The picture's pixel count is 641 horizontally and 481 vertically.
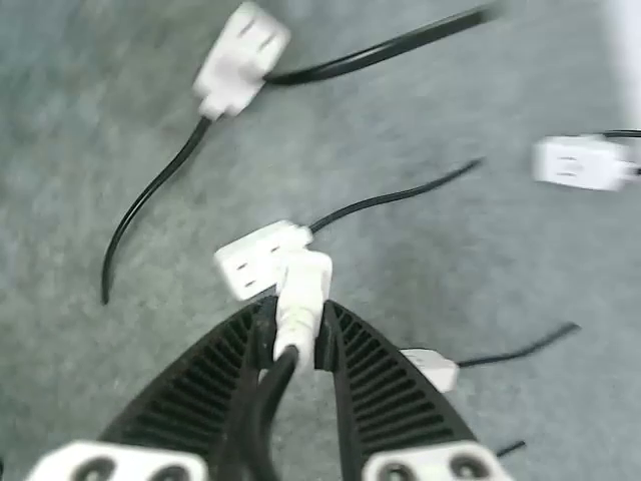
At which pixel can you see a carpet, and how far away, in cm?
[401,130], 30.5 cm

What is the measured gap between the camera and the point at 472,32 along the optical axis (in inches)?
12.39

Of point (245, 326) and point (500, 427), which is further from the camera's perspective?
point (500, 427)

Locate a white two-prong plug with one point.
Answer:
(301, 291)

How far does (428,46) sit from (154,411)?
0.290m

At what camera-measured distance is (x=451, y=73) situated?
1.028 feet

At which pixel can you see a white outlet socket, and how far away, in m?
(252, 261), 0.259 m

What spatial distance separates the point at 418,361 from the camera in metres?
0.320

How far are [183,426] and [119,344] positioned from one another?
0.670 feet

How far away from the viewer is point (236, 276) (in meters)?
0.256

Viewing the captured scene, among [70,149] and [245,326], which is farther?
[70,149]

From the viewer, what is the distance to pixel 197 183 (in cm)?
26.2

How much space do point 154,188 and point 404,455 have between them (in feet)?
0.715

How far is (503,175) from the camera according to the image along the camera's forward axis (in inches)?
13.46

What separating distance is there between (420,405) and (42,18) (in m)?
0.254

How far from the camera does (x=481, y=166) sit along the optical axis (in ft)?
1.093

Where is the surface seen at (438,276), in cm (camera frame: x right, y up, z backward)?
(8.0, -2.5, -33.4)

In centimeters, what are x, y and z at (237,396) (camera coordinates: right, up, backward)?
(-1.9, -3.2, -9.3)

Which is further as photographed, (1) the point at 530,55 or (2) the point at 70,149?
(1) the point at 530,55

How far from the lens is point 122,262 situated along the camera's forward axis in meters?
0.255
